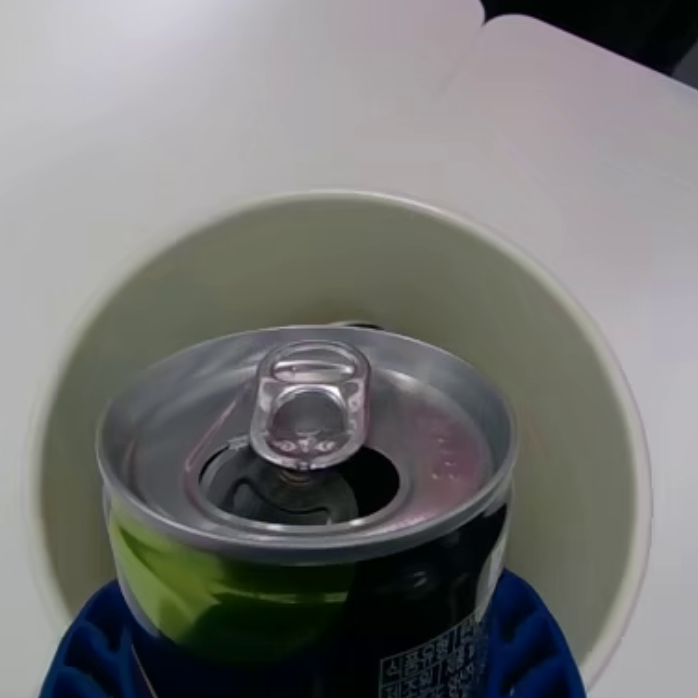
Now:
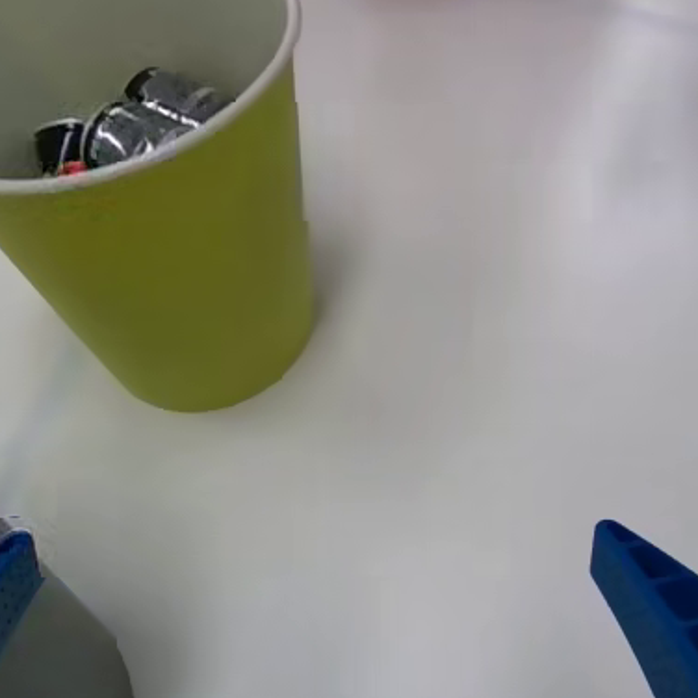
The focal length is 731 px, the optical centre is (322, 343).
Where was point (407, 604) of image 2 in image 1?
out of view
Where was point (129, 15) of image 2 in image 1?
[355, 265]
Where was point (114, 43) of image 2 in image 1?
[320, 284]
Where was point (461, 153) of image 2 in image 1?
[643, 391]
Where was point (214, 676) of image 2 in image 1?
out of view
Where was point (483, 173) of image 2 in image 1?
[664, 432]
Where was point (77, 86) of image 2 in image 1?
[254, 319]
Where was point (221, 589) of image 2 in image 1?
out of view
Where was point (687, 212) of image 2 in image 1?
out of view
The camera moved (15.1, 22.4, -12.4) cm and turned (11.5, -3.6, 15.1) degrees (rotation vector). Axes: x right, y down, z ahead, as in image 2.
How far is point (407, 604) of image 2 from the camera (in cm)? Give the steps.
In image 1: out of view, so can't triangulate
Depth ≈ 40.0 cm
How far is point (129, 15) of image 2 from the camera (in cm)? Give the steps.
In image 1: (355, 265)
Lens distortion: small
With the camera's turn undone = (355, 265) rotated by (-11.5, 3.6, -15.1) degrees = (398, 399)
Disparity in y = 399 - 15 = 384 px
Pixels from centre = 399 - 343 = 56 px
Depth = (focal length × move down - pixels from centre × move ahead) / disparity = (731 × 22.4 - 56 × (-12.4)) / 384 = (16374.4 - (-694.4)) / 384 = 17068.8 / 384 = 44.4 cm
